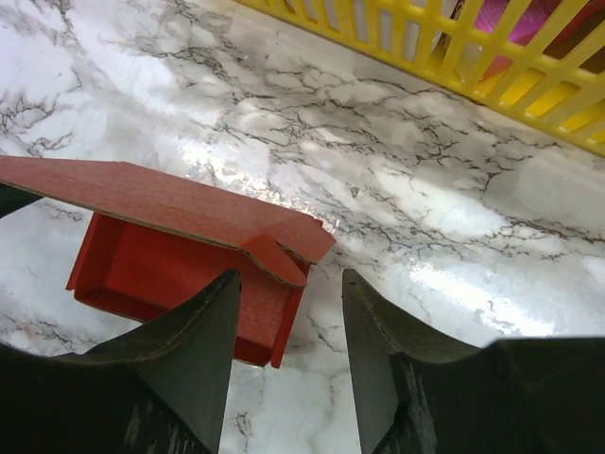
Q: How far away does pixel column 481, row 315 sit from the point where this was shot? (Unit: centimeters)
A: 20.4
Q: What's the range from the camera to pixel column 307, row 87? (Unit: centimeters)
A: 23.6
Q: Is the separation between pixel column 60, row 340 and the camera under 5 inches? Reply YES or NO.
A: NO
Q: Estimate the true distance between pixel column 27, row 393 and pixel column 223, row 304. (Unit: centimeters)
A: 7.8
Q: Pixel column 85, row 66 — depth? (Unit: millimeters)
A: 261
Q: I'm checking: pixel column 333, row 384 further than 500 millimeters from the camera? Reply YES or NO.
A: NO
